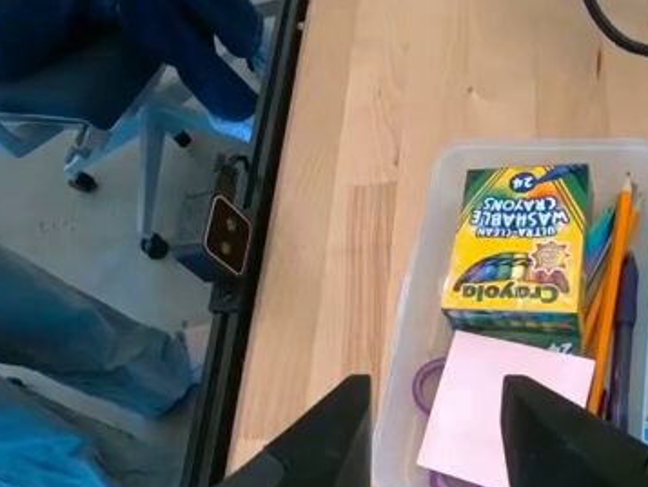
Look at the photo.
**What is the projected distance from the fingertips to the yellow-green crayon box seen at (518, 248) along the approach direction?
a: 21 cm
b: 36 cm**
a: 21 cm

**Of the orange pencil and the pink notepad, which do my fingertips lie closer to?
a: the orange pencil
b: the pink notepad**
b: the pink notepad

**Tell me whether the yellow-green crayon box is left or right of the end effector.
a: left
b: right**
b: right

